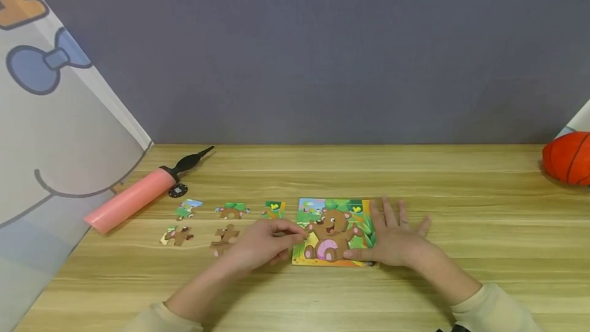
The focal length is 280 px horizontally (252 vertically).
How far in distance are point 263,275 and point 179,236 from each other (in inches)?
7.29

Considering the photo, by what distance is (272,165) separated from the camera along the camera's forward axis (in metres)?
0.639

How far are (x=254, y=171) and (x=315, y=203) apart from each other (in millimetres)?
167

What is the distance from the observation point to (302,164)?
0.631m

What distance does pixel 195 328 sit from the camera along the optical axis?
1.218 ft

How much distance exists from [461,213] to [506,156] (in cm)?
22.5

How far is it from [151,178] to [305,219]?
1.072 ft

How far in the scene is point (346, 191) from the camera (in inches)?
22.58

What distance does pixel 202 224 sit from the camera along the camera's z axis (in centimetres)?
55.4

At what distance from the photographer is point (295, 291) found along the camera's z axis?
0.446 meters

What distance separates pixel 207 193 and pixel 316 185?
22.9 cm

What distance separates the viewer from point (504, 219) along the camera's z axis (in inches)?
18.90

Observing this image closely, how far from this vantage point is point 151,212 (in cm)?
58.6

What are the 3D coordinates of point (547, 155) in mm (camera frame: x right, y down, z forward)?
(527, -23, 524)

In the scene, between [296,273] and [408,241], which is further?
[296,273]

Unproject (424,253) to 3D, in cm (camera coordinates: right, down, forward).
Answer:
(18.2, 13.7, 37.6)

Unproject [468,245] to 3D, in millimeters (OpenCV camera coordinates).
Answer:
(299, 153, 454)

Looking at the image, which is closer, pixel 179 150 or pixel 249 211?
pixel 249 211

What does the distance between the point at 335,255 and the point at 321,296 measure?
0.240 ft

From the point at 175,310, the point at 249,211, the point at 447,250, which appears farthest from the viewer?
the point at 249,211

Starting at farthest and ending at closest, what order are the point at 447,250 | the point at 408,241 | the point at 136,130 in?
the point at 136,130 > the point at 447,250 > the point at 408,241

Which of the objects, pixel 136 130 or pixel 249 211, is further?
pixel 136 130

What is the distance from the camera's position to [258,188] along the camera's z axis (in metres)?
0.605
